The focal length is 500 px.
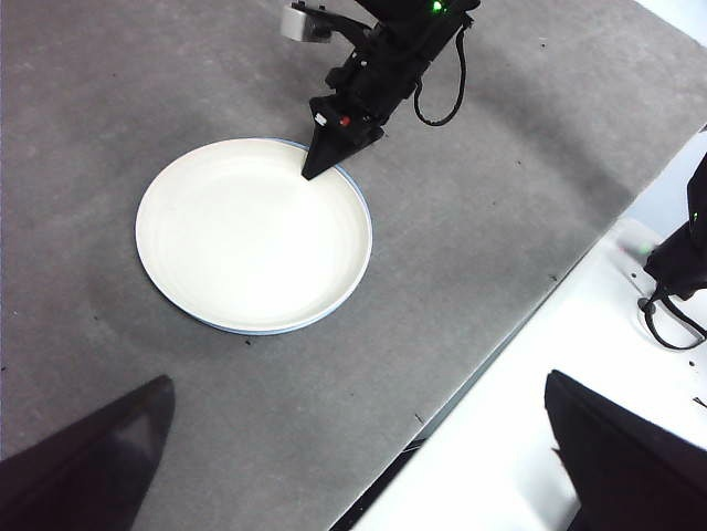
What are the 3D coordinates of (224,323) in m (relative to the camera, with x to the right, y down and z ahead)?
(-0.113, 0.048, 0.415)

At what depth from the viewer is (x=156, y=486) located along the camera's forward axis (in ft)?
1.180

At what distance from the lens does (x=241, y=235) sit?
18.54 inches

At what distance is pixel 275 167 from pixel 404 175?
0.475 feet

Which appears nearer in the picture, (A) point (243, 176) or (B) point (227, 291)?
(B) point (227, 291)

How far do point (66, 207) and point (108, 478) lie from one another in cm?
43.9

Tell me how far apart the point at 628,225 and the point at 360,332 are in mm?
354

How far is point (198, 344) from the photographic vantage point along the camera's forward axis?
0.420 metres

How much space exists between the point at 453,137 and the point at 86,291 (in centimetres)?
42.8

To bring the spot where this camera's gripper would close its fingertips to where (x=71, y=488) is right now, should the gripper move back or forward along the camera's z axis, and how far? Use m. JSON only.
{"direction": "back", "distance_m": 0.038}

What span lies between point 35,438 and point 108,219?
196 millimetres

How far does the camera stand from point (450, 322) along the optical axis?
1.565ft

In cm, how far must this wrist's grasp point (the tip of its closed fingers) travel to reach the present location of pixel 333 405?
30.4

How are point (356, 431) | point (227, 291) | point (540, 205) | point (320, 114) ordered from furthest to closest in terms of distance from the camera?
point (540, 205) > point (320, 114) > point (227, 291) > point (356, 431)

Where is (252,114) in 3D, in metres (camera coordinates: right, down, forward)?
(-0.124, -0.171, 0.568)

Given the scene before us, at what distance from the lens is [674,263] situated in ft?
1.705

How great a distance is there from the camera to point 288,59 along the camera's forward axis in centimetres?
62.8

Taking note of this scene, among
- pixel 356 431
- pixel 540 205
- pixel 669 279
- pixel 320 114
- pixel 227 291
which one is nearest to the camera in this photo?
pixel 356 431

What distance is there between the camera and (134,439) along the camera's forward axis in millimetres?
103

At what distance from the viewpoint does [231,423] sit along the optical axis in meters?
0.392

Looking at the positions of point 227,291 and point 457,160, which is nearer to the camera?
point 227,291

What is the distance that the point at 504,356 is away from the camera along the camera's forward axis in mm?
467

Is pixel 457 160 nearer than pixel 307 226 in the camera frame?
No

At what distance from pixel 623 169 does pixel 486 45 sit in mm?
261

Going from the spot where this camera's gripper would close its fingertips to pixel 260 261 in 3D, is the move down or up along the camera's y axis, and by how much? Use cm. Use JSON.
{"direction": "up", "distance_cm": 3.4}

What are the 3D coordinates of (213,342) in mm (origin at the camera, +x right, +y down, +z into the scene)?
(-125, 64, 423)

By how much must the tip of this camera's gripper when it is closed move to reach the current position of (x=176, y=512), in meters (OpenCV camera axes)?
(-0.131, 0.144, 0.231)
